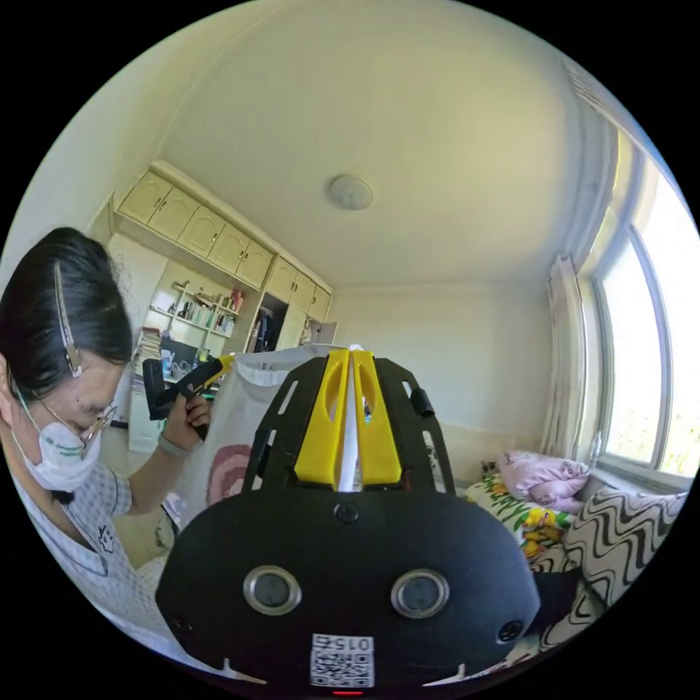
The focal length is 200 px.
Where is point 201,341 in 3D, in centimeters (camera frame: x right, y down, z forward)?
(-212.6, -20.2, 244.3)

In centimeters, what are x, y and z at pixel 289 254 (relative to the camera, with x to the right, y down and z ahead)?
(-94.2, -149.7, 276.2)

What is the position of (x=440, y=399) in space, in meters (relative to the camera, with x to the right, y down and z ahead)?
(1.095, 0.548, 2.410)

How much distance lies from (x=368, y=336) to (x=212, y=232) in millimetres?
2603

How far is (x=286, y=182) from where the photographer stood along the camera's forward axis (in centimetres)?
150.7

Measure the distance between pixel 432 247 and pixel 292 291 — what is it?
81.01 inches

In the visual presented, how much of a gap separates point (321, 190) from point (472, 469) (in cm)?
334.6

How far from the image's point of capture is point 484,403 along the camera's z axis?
211.2cm

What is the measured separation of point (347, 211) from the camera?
1.810 metres

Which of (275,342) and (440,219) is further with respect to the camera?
(275,342)

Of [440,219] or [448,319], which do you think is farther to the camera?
[448,319]

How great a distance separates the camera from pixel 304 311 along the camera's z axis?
325.1 centimetres

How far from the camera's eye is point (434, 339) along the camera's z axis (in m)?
2.619

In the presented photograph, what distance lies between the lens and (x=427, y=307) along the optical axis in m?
2.765

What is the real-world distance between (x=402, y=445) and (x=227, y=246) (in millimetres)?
2947

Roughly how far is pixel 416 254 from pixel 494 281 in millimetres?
1135

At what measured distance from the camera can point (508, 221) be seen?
1.326 meters

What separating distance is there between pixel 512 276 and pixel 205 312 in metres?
4.102

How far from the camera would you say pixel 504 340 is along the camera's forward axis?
2.142 m

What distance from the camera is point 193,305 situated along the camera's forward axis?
7.340 ft

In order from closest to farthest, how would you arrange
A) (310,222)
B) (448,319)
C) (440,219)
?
(440,219) → (310,222) → (448,319)

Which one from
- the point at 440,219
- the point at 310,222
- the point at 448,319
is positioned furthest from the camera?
the point at 448,319

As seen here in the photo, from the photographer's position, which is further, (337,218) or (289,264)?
(289,264)
